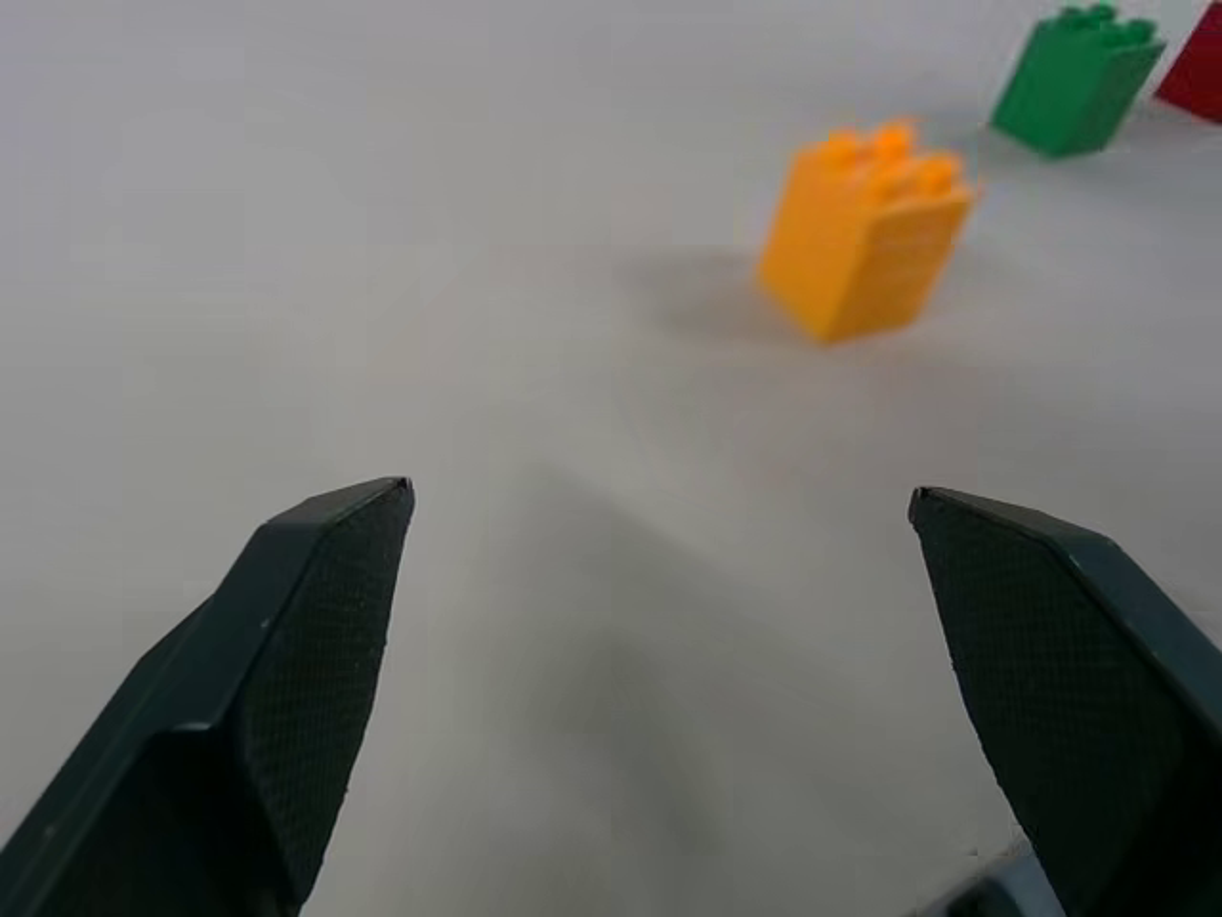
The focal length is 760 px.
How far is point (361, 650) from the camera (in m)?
0.081
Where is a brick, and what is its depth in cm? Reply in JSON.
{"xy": [867, 228], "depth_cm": 17.4}
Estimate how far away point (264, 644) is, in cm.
6.1
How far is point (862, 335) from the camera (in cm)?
19.3
